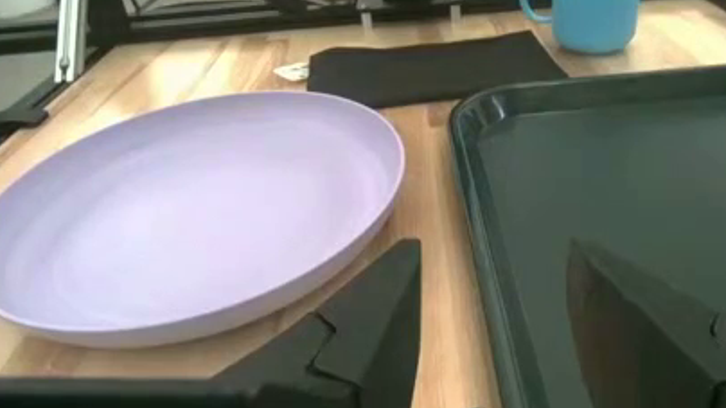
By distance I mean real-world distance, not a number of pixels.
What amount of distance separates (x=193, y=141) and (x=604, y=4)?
38.5 centimetres

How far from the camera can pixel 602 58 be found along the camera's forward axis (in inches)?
21.12

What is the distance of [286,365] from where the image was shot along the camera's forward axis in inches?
2.51

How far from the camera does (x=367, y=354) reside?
2.56 inches

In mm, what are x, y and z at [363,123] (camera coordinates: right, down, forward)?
(2, -59, 425)

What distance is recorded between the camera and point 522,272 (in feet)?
1.012

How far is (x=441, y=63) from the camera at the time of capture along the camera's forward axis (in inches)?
21.88

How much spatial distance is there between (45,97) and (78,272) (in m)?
0.321

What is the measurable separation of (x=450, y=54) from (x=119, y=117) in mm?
311

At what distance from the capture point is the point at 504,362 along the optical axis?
0.251m

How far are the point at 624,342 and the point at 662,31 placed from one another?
60.8cm

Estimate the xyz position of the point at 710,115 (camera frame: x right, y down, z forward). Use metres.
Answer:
(0.268, -0.067, 0.415)

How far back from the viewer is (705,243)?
30.5 cm

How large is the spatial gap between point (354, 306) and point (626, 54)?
21.51 inches

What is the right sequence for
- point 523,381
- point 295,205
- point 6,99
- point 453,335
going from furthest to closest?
point 6,99, point 295,205, point 453,335, point 523,381

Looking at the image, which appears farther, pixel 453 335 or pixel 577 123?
pixel 577 123

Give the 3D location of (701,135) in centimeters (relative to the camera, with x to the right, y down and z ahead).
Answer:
(24.7, -4.9, 39.5)

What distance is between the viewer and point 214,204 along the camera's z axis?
40.6 centimetres

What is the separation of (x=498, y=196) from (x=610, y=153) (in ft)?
0.311

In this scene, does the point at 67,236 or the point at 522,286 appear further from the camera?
the point at 67,236

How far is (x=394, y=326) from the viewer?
76mm

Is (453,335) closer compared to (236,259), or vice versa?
(453,335)

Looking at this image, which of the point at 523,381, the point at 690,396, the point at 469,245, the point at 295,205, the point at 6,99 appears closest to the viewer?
the point at 690,396
